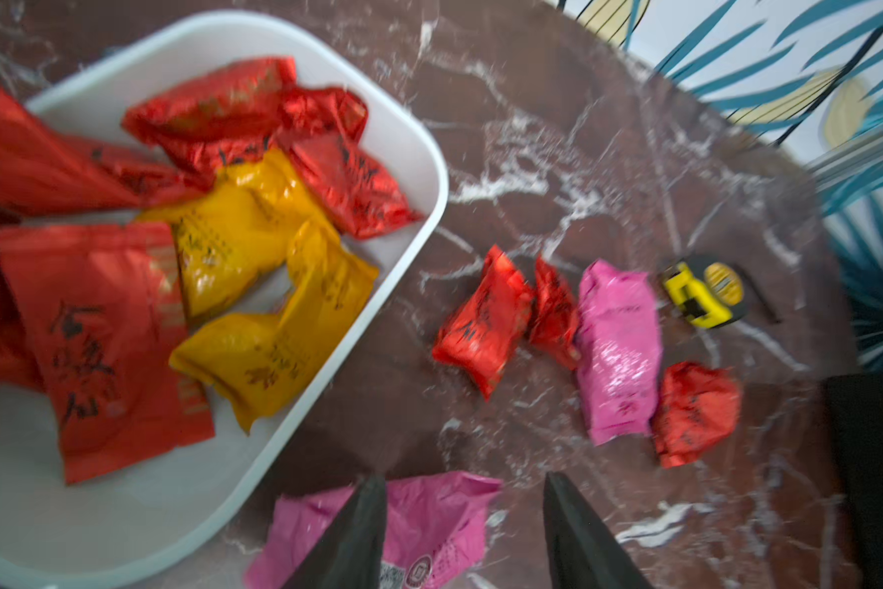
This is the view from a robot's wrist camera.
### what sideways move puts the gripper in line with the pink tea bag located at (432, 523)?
My estimate is 0.016 metres left.

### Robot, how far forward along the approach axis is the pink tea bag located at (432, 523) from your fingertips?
Estimated 0.039 metres.

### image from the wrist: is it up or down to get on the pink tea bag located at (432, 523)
I'd say down.

